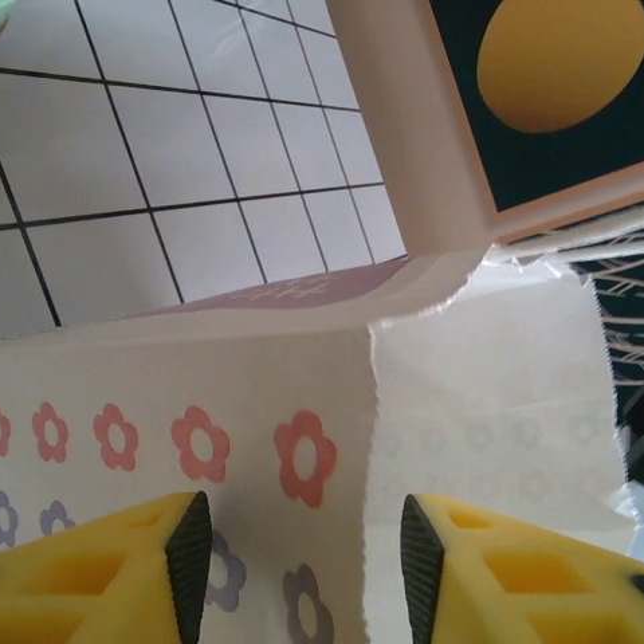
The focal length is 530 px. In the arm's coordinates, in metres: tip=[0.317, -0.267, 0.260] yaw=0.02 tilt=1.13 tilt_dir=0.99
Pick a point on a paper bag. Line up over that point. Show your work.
Paper bag: pixel (310, 401)
Where the gripper would land: (305, 518)
Error right in the picture: about -0.011 m
Error up in the picture: about 0.018 m
Picture right, in the arm's axes = (cos(yaw), sin(yaw)) = (cos(0.02), sin(0.02)) = (1.000, 0.020)
Picture up, in the arm's axes = (-sin(yaw), cos(yaw)) = (-0.020, 1.000)
Move = error right * picture right + error up * picture up = -0.011 * (1.000, 0.020) + 0.018 * (-0.020, 1.000) = (-0.011, 0.018) m
Target = tip + move = (0.317, -0.267) + (-0.011, 0.018) = (0.306, -0.249) m
Distance to move = sqrt((-0.011)^2 + 0.018^2) = 0.021 m
Lined up already (within 0.02 m)? 0.021 >= 0.02, so no
